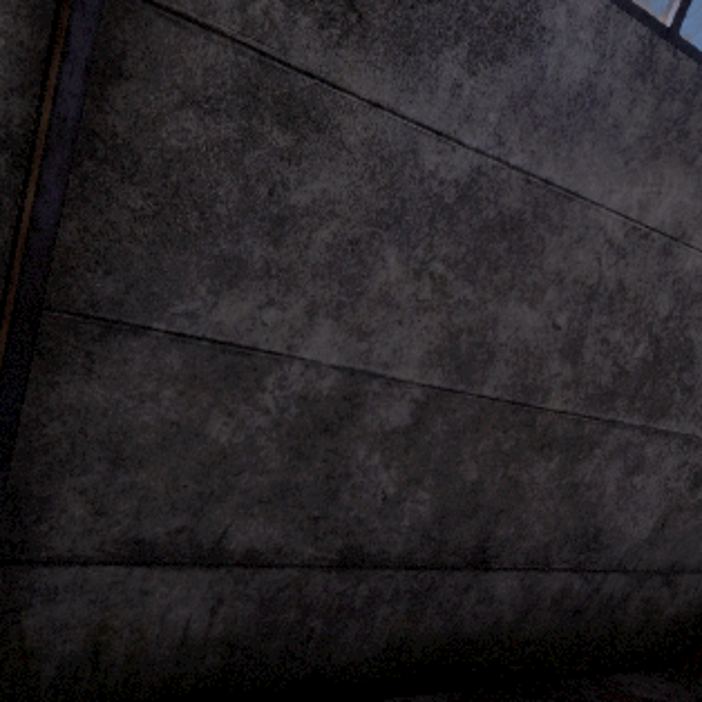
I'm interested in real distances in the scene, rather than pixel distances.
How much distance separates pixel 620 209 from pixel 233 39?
2969 mm

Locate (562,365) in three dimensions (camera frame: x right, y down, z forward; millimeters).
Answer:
(1419, 150, 5423)

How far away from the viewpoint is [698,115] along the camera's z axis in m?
5.43

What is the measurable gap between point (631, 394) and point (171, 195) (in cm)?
411

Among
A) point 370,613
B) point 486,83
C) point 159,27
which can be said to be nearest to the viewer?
point 159,27

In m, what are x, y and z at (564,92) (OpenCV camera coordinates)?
(1.15, -1.42, 4.66)

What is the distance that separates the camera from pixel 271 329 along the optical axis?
3.89 meters

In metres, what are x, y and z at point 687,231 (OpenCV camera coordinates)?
(2.28, -0.77, 5.77)

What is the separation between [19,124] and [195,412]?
1.61 meters

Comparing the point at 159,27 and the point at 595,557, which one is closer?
the point at 159,27

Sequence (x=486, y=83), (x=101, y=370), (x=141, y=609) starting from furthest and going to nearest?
(x=486, y=83)
(x=141, y=609)
(x=101, y=370)

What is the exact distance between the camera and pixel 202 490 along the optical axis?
3903 mm

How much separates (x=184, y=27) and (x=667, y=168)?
138 inches

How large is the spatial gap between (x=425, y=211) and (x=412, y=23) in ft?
3.02

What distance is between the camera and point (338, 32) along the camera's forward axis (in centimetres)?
368

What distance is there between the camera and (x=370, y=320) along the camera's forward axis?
428cm

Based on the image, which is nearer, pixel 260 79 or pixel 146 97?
pixel 146 97

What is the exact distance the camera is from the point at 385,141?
4010mm

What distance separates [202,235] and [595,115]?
2.64 meters

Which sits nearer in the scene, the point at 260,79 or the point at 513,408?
the point at 260,79

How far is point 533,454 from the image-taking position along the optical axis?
18.2 ft

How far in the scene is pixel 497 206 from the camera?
4613 mm

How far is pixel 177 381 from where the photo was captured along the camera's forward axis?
3.63 meters
